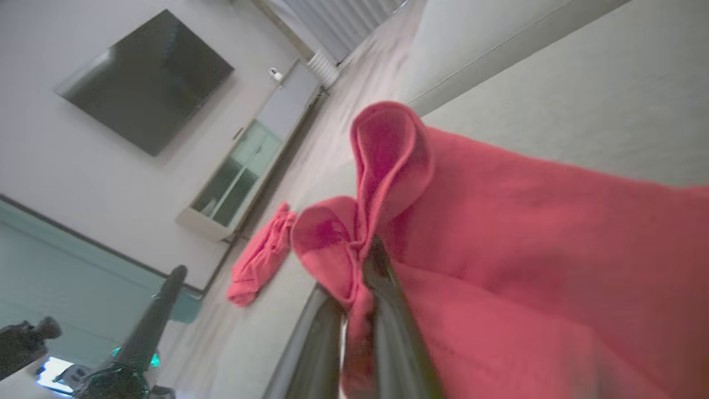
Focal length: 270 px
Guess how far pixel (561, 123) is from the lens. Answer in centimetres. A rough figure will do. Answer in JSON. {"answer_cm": 20}
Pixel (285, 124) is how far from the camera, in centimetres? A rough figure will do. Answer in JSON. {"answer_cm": 258}
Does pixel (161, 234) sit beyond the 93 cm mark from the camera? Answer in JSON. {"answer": true}
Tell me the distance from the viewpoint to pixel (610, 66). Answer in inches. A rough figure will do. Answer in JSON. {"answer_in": 8}
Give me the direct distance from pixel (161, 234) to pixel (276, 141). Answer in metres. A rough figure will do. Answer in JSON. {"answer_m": 1.20}
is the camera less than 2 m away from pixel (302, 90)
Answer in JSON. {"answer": false}
